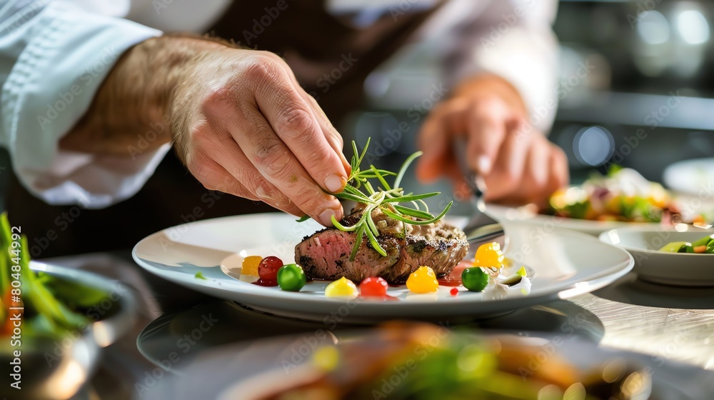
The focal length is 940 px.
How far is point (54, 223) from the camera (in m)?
0.785
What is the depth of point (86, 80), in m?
0.624
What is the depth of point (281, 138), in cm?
48.5
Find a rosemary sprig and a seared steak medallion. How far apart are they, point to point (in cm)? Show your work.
Rosemary sprig: at (381, 200), depth ≈ 53.7 cm
Seared steak medallion: at (390, 238), depth ≈ 52.5 cm
Gap across the image ≈ 2.2 cm
Depth gap = 53.7 - 52.5 = 1.2 cm
Straight-line distance = √(gap across the image² + depth gap²) = √(2.2² + 1.2²) = 2.5 cm
